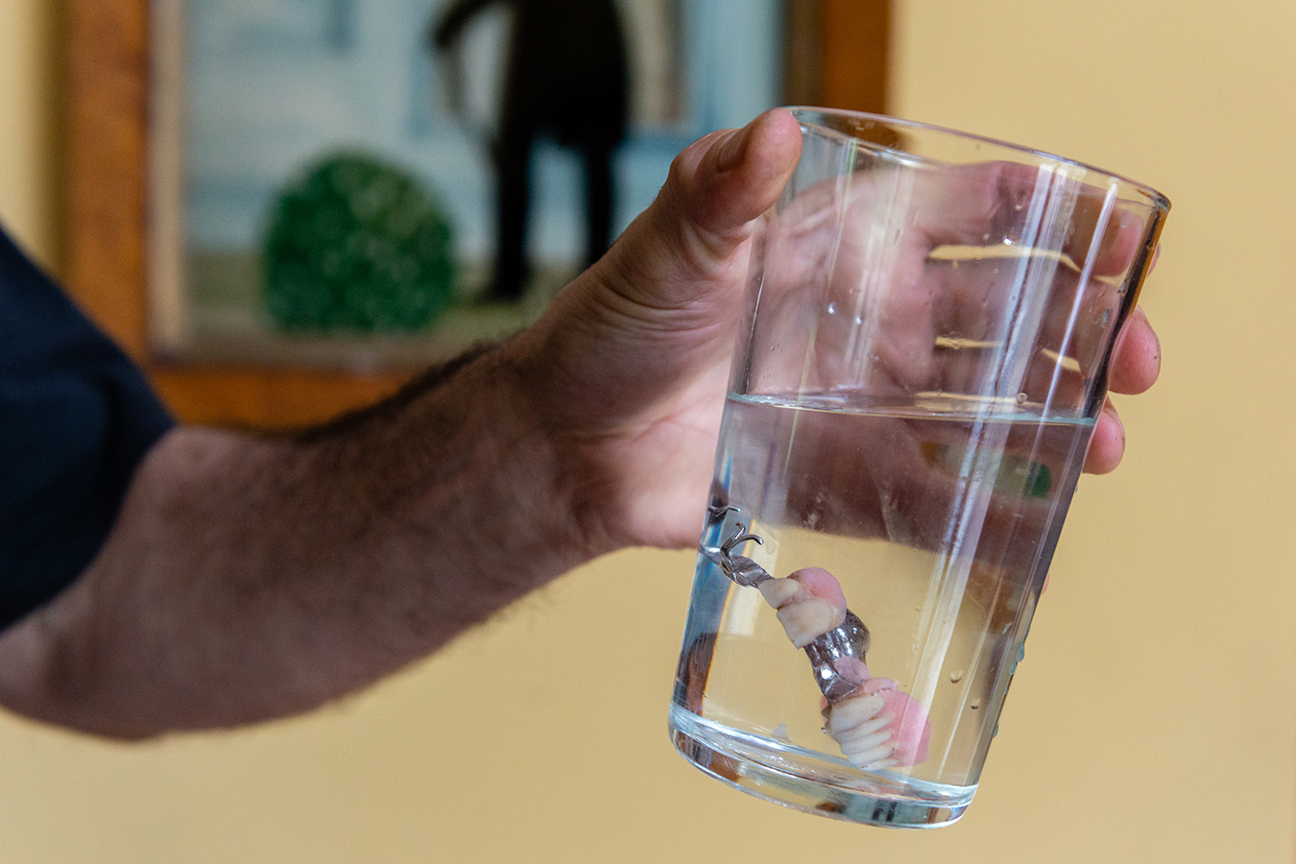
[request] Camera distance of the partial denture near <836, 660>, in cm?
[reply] 30.6
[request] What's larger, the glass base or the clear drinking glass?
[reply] clear drinking glass
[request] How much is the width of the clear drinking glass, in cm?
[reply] 7.3
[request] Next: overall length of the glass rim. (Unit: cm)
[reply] 8.2
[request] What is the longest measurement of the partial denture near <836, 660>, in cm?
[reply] 6.7
